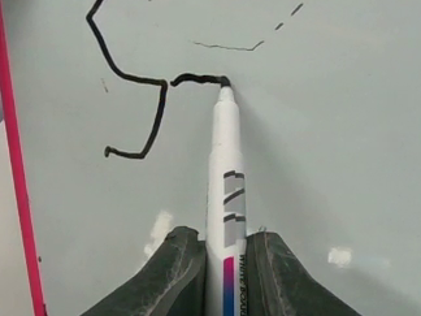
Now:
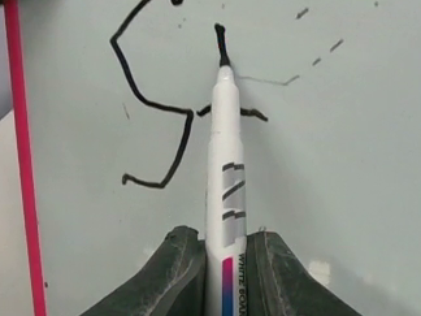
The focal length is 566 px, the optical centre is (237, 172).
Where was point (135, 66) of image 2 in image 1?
[111, 41]
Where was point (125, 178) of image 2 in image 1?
[107, 151]
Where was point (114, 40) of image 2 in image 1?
[90, 17]
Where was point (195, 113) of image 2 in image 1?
[169, 83]
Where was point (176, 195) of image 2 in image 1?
[156, 165]
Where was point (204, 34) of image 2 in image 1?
[173, 6]
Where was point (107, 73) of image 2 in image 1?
[85, 49]
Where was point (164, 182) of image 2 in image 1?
[144, 152]
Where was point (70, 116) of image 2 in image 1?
[53, 94]
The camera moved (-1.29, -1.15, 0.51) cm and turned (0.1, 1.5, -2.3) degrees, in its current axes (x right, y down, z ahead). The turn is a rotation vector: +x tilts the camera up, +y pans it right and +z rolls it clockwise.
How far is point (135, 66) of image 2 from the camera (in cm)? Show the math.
In image 1: (111, 41)
Lens distortion: small
With the camera's turn undone = (111, 41) rotated by (-0.1, -1.5, 2.3) degrees = (101, 36)
Disparity in x = 101 - 135 = -34 px
Pixels from centre = 101 - 237 = -136 px
Depth = (focal length * move right - pixels from centre * move ahead) / disparity = (566 * (-1.29) - (-136) * 0.51) / (-34) = (-730.14 - (-69.36)) / (-34) = -660.78 / (-34) = 19.4 cm
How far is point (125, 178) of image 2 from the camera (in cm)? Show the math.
In image 1: (107, 151)
Lens distortion: small
With the camera's turn undone = (107, 151) rotated by (-0.1, -1.5, 2.3) degrees = (92, 146)
Disparity in x = 92 - 125 = -33 px
Pixels from centre = 92 - 237 = -145 px
Depth = (focal length * move right - pixels from centre * move ahead) / disparity = (566 * (-1.29) - (-145) * 0.51) / (-33) = (-730.14 - (-73.95)) / (-33) = -656.19 / (-33) = 19.9 cm
